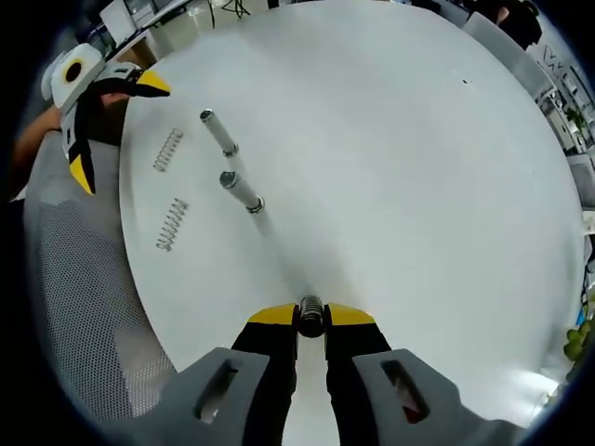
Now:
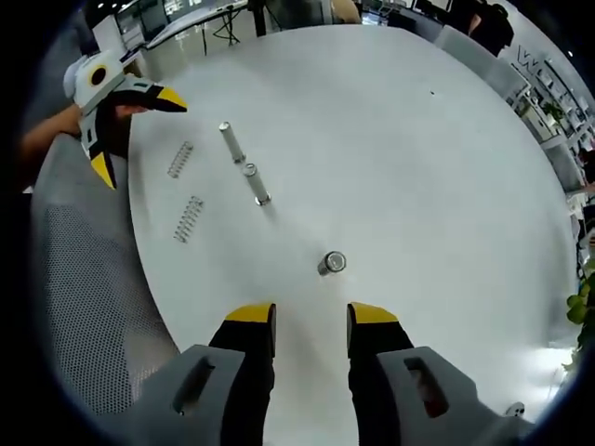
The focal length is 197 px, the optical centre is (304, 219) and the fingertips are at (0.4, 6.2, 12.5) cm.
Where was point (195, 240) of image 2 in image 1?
[179, 249]
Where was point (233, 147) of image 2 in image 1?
[222, 138]
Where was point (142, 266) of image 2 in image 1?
[131, 270]
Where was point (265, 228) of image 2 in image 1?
[254, 235]
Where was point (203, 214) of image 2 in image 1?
[187, 218]
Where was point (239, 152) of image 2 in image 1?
[230, 143]
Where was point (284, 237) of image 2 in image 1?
[274, 245]
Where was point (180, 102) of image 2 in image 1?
[162, 86]
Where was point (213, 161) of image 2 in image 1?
[202, 151]
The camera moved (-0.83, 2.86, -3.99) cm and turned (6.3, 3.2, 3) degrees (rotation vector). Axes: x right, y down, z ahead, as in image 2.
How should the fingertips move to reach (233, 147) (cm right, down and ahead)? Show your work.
Match in image 1: (222, 138)
Lens distortion: too large to triangulate
Estimated depth ≈ 20.0 cm
Right of the camera ≈ -7.9 cm
Down from the camera ≈ -8.0 cm
Offset = (right, down, depth) - fingertips = (-7.9, -8.0, 20.0) - (0.4, 6.2, 12.5) = (-8.3, -14.2, 7.5) cm
Between the fingers? no
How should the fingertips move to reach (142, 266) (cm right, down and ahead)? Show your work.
Match in image 1: (131, 270)
Lens distortion: too large to triangulate
Estimated depth ≈ 17.7 cm
Right of the camera ≈ -20.1 cm
Down from the camera ≈ 5.9 cm
Offset = (right, down, depth) - fingertips = (-20.1, 5.9, 17.7) - (0.4, 6.2, 12.5) = (-20.5, -0.3, 5.2) cm
Between the fingers? no
